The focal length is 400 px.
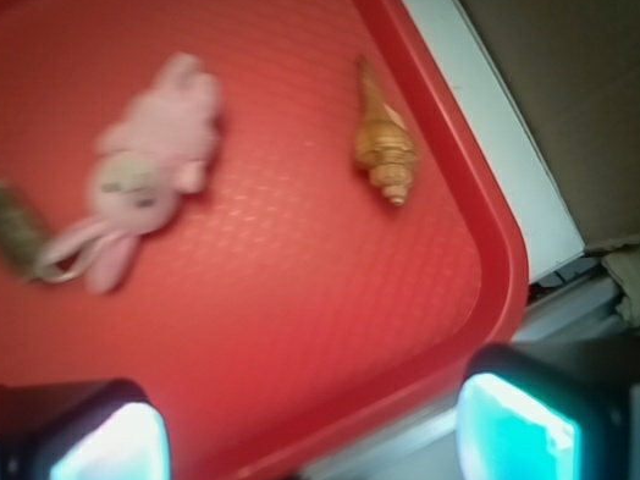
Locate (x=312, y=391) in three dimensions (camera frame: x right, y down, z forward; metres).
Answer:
(-0.004, 0.074, 0.194)

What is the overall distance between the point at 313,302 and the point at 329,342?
0.021 meters

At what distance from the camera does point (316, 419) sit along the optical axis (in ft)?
0.600

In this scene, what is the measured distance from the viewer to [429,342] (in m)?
0.201

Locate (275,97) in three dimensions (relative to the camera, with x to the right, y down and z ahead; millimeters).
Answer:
(-23, -74, 211)

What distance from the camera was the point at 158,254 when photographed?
0.197 m

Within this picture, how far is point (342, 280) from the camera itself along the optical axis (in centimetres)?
20.2

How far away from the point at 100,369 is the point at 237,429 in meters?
0.073

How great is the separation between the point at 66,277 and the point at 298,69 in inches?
6.21

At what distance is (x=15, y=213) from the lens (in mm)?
192

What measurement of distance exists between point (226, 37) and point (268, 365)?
17.1cm

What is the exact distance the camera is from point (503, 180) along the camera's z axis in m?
0.215

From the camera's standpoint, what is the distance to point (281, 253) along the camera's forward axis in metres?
0.202

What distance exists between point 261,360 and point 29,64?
0.200 meters

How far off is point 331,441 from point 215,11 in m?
0.224

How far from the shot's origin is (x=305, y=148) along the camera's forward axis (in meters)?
0.209

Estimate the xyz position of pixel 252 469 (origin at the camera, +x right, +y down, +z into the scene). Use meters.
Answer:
(-0.030, 0.100, 0.168)

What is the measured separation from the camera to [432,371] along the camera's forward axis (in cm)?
18.5
